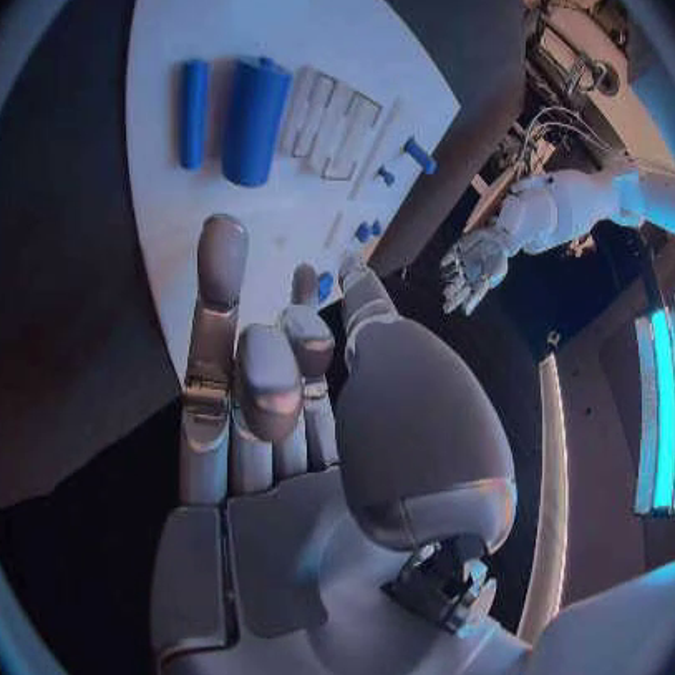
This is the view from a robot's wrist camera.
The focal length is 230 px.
Compare the depth of the surface at (267, 184) and the surface at (156, 216). Which is farther? Use a full sentence.

Ranking the surface at (267, 184) and the surface at (156, 216) by depth, the farther comes out as the surface at (267, 184).

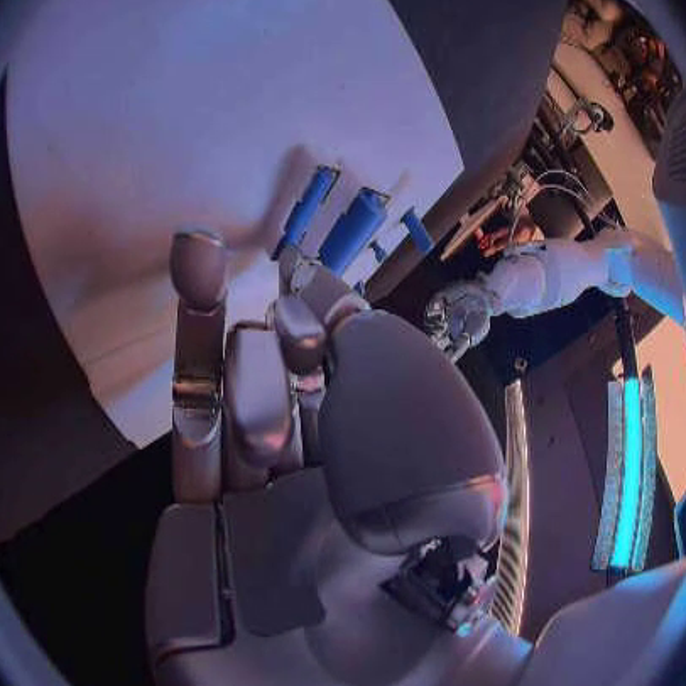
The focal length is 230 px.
Compare the depth of the surface at (517, 524) and the surface at (404, 129). Which is farther? Use a full sentence.

Ranking the surface at (517, 524) and the surface at (404, 129) by depth, the farther comes out as the surface at (517, 524).

